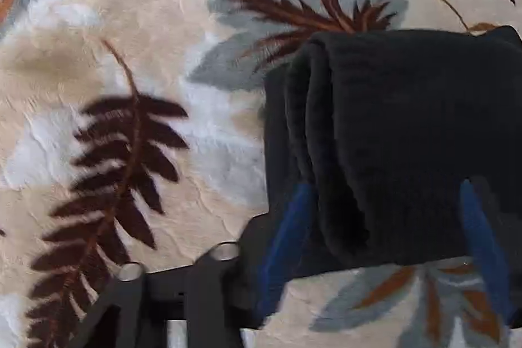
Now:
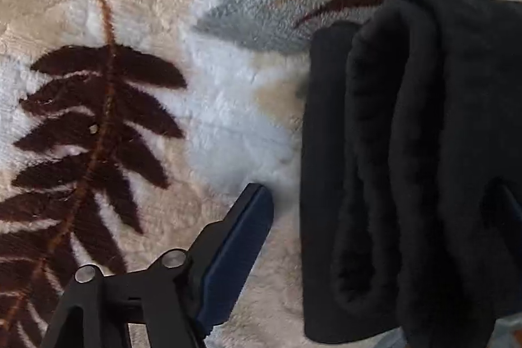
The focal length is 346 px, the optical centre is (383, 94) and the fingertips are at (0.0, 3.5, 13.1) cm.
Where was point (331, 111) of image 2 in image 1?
[279, 124]
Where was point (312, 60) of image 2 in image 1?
[266, 93]
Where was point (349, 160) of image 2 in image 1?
[291, 156]
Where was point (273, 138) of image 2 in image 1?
[247, 145]
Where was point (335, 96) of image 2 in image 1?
[280, 114]
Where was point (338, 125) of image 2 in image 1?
[287, 132]
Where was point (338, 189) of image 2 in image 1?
[286, 178]
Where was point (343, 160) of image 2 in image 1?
[288, 156]
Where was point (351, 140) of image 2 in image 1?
[294, 140]
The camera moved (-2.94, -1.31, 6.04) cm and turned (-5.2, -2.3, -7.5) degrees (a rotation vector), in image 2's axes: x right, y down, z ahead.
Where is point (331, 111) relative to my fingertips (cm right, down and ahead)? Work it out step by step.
Same point in image 1: (279, 124)
Lens distortion: too large to triangulate
Depth by eye ~ 12.1 cm
Right of the camera = (x - centre x) * depth / focal length = (331 - 383) * 12.1 / 346 = -1.8 cm
Down from the camera = (y - centre y) * depth / focal length = (111 - 94) * 12.1 / 346 = 0.6 cm
From the fingertips = (right, down, depth) - fingertips = (-1.8, 0.6, 12.1) - (0.0, 3.5, 13.1) = (-1.8, -2.9, -1.0) cm
Would the fingertips close on that exact spot? no
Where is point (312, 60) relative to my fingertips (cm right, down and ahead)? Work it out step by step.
Same point in image 1: (266, 93)
Lens distortion: too large to triangulate
Depth by eye ~ 12.7 cm
Right of the camera = (x - centre x) * depth / focal length = (312 - 383) * 12.7 / 346 = -2.6 cm
Down from the camera = (y - centre y) * depth / focal length = (60 - 94) * 12.7 / 346 = -1.2 cm
From the fingertips = (right, down, depth) - fingertips = (-2.6, -1.2, 12.7) - (0.0, 3.5, 13.1) = (-2.6, -4.7, -0.4) cm
Would the fingertips close on that exact spot? no
